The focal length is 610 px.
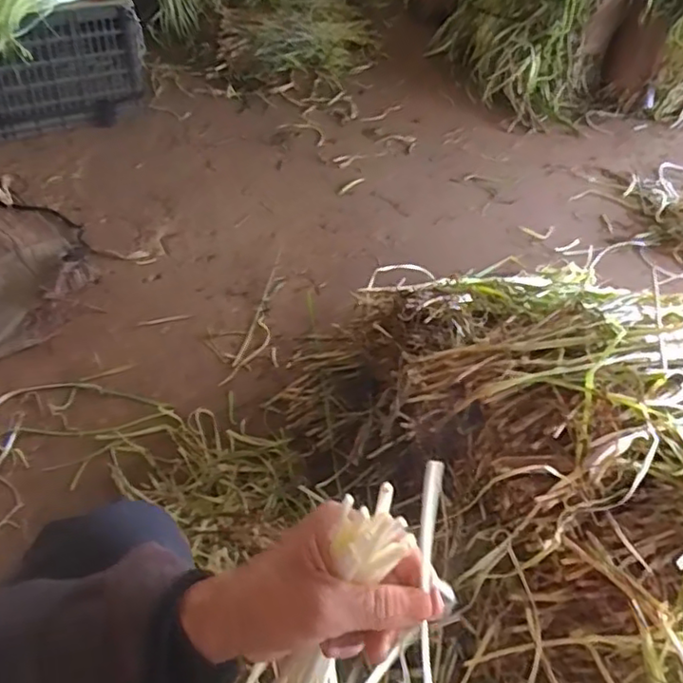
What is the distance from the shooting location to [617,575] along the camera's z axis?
618 mm

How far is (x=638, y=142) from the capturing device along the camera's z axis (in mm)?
1816

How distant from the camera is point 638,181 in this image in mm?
1646

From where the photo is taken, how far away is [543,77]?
182.2 centimetres

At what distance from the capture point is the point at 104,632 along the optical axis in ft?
1.102

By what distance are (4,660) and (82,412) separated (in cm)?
70.5

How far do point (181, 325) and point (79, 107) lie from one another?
0.797 metres

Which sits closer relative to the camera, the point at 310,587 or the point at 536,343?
the point at 310,587

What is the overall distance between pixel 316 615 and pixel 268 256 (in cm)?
106.0

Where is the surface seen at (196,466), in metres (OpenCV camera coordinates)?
(-0.222, 0.190, 0.940)

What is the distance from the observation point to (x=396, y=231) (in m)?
1.408

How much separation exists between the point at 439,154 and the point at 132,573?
58.85 inches

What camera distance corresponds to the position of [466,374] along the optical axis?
2.405 ft

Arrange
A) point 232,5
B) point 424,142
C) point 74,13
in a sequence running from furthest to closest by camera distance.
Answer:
point 232,5
point 424,142
point 74,13

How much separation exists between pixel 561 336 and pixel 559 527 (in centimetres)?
22.8

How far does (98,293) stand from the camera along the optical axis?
1.168m

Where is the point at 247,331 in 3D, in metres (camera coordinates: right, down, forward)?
(-0.176, -0.020, 1.143)

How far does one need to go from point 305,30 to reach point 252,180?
0.767m

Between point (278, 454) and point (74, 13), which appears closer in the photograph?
point (278, 454)

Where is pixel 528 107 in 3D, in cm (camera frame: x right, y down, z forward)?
(54.9, -68.9, 179.8)

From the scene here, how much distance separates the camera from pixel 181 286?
1209 millimetres

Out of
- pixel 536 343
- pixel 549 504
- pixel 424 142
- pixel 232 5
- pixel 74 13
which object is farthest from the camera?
pixel 232 5

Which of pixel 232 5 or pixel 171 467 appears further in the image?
pixel 232 5
